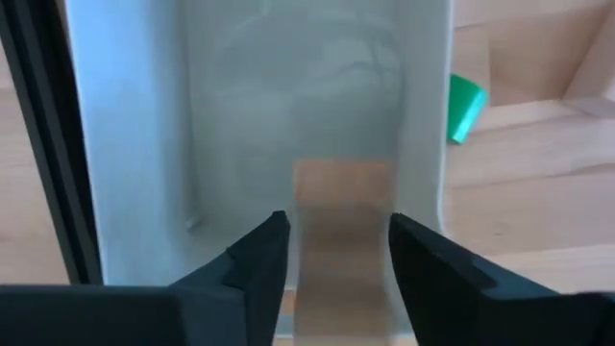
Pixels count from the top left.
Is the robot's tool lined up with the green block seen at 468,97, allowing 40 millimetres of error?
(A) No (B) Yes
A

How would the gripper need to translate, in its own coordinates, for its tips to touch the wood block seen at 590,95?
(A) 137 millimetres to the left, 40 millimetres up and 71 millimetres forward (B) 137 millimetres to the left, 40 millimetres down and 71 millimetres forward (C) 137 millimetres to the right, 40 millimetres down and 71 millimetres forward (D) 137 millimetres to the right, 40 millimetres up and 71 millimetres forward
D

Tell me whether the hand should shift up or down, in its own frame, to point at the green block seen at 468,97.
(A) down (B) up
B

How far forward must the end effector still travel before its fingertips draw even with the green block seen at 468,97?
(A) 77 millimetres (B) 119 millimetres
A

